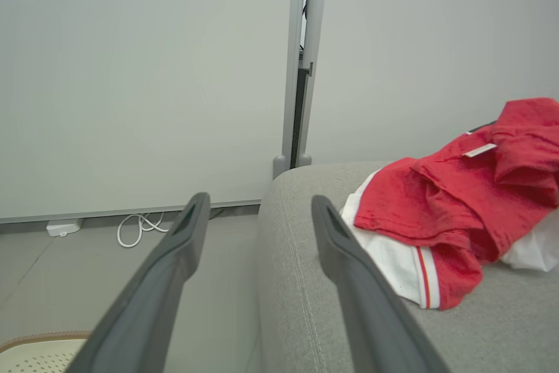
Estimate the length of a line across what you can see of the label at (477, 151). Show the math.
True span ~ 2.9 cm
Edge pixels: (466, 156), (495, 144)
Span in the image = sqrt((495 - 466)**2 + (156 - 144)**2) = 31 px
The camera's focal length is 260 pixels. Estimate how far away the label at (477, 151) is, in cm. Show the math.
Depth = focal length * true span / span in the image = 260 * 2.9 / 31 = 24.3 cm
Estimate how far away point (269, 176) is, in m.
0.83
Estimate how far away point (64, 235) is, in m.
0.83
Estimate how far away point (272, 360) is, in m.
0.30
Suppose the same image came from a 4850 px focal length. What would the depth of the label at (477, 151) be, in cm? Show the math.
Depth = focal length * true span / span in the image = 4850 * 2.9 / 31 = 453.7 cm
